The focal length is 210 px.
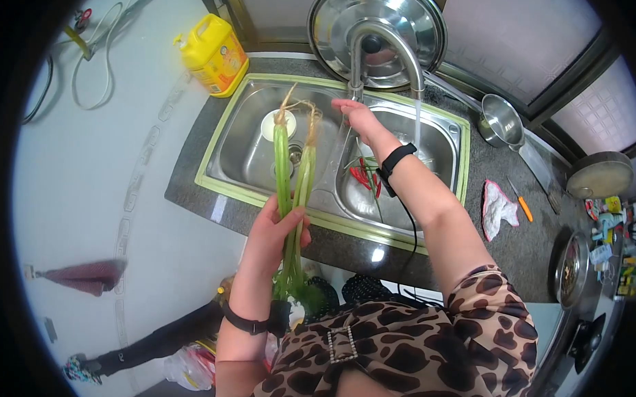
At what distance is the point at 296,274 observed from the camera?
36.2 centimetres

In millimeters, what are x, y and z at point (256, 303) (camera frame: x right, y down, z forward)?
(-93, 155, 276)

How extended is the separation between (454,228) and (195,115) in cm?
80.7

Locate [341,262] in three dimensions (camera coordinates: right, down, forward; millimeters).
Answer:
(56, 154, 488)

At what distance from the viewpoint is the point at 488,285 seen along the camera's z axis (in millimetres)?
161

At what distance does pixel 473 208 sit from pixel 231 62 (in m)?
0.851

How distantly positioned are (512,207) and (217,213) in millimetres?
850

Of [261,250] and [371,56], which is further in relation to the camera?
[371,56]

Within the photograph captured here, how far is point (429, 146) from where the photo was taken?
23.84 inches

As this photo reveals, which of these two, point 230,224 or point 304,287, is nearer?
point 304,287

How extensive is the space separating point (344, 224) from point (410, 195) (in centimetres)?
20.9

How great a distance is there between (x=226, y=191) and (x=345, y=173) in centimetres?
35.7

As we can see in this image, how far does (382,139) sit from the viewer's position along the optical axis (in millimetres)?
364

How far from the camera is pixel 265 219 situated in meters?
0.300

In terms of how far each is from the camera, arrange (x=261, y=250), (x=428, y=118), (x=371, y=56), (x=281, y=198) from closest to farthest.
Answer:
(x=261, y=250)
(x=281, y=198)
(x=371, y=56)
(x=428, y=118)

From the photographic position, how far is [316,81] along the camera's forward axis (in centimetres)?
58.9

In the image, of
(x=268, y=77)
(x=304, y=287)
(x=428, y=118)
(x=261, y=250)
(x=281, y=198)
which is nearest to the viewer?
(x=261, y=250)

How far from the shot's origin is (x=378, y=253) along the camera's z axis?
47.5 centimetres

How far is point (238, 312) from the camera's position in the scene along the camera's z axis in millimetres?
268

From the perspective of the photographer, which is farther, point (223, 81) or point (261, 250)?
point (223, 81)

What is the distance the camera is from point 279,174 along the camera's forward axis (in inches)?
11.49

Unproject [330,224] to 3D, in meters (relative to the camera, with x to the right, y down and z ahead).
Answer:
(0.029, 0.061, 0.504)

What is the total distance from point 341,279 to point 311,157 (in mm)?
1000
